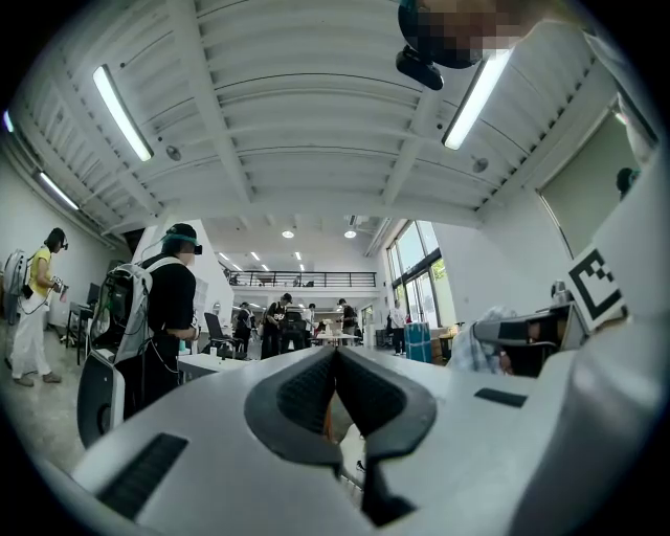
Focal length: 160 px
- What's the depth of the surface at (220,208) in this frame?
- 1.98 m, roughly.
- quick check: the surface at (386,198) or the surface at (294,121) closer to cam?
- I'd say the surface at (294,121).
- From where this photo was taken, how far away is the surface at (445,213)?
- Looks like 2.21 m.
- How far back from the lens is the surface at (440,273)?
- Approximately 3.99 m.
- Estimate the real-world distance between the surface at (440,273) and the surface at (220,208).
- Best guess: 5.24 m.
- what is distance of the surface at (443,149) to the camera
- It's roughly 1.38 m from the lens.
